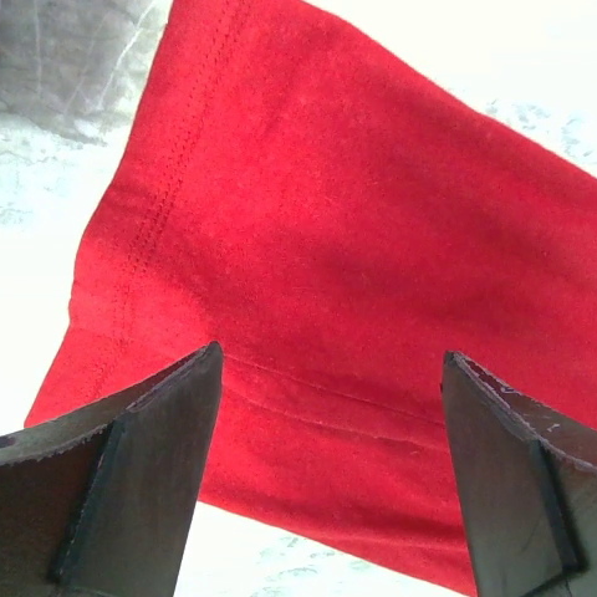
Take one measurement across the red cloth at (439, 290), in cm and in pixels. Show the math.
Actual span: about 22.6 cm
Edge pixels: (339, 548), (503, 127)
Span in the image = sqrt((503 - 339)^2 + (548 - 127)^2) = 452 px
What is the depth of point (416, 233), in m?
0.21
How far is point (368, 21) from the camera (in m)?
0.18
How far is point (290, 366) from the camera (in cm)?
23.0
